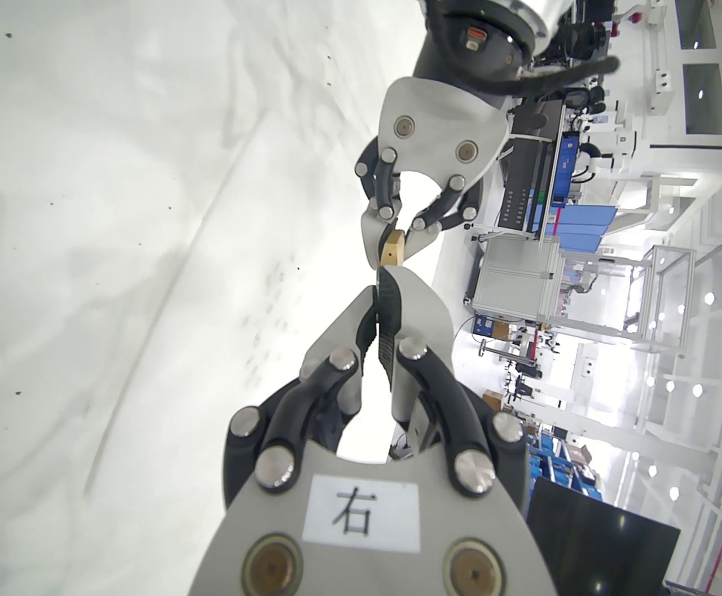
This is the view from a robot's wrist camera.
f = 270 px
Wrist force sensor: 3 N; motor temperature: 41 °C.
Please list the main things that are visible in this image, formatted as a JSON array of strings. ["robot grippers", "small wooden block", "white surface", "white label", "black cable", "blue panels", "ceiling lights", "dark screen-like panel"]
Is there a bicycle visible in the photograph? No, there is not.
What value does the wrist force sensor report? 3 N.
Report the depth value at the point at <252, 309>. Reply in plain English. The point at <252, 309> sits about 8.7 inches away.
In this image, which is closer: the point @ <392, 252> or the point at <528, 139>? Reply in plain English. Looks like the point @ <392, 252>.
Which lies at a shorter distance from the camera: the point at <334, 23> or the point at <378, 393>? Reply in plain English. It looks like the point at <334, 23> is nearer.
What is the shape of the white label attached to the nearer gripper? Rectangular.
